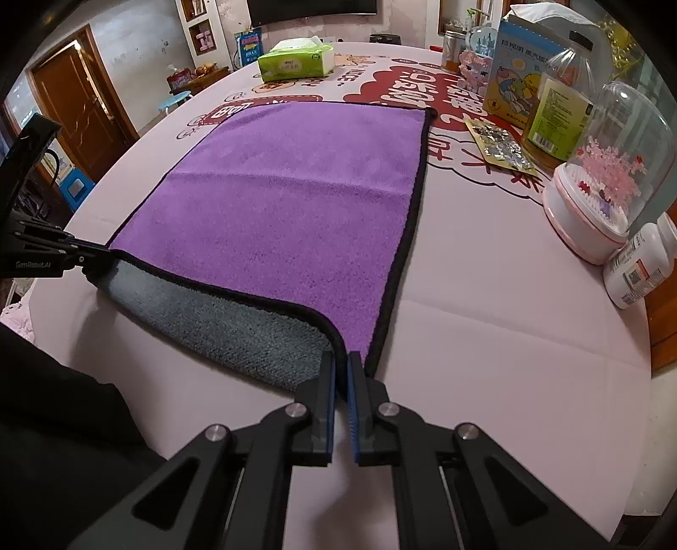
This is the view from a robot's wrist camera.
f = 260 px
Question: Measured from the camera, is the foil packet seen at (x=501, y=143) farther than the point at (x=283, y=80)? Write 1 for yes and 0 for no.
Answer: 0

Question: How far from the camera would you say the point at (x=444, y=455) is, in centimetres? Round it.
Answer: 6 cm.

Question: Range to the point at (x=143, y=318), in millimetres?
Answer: 158 mm.

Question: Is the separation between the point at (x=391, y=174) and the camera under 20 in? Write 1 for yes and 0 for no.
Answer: 1

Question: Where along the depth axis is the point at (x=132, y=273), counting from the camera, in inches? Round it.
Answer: 7 in.

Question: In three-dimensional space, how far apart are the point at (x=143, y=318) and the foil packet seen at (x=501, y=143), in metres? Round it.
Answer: 0.41 m.

